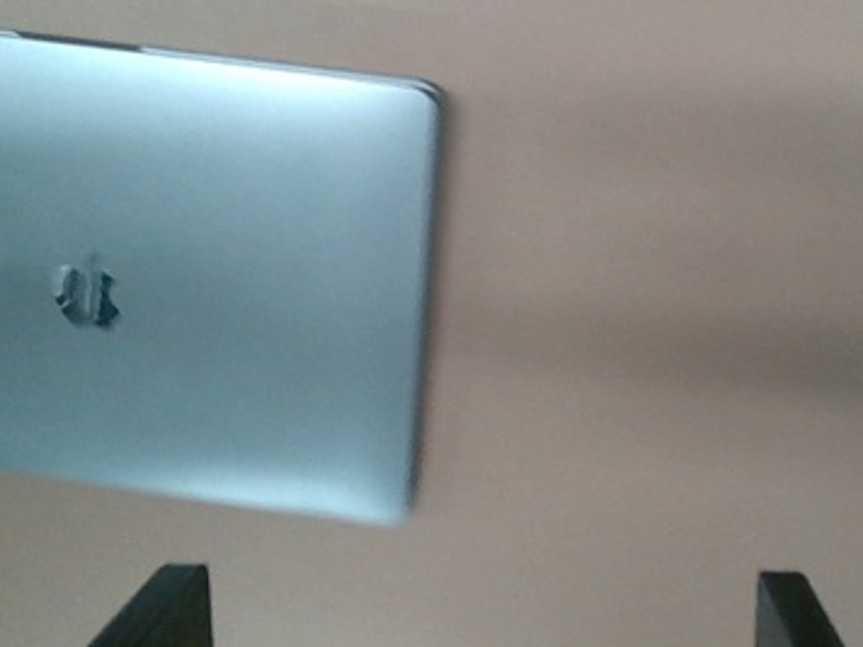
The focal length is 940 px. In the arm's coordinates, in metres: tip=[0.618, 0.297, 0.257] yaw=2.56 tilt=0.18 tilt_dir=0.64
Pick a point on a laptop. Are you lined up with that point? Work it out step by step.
Laptop: pixel (88, 260)
Going straight down, the gripper lands at: (558, 224)
Gap right in the picture ≈ -0.210 m
Gap up in the picture ≈ -0.015 m
Picture right, in the arm's axes = (cos(yaw), sin(yaw)) = (cos(2.56), sin(2.56)) = (-0.836, 0.549)
Picture up, in the arm's axes = (-sin(yaw), cos(yaw)) = (-0.549, -0.836)
Move = gap right × picture right + gap up × picture up = -0.210 × (-0.836, 0.549) + (-0.015) × (-0.549, -0.836) = (0.184, -0.103) m
Goal = tip + move = (0.618, 0.297) + (0.184, -0.103) = (0.802, 0.194) m
Distance to move = √(0.184² + (-0.103)²) = 0.211 m
Lined up (within 0.02 m)? 0.211 ≥ 0.02, so no
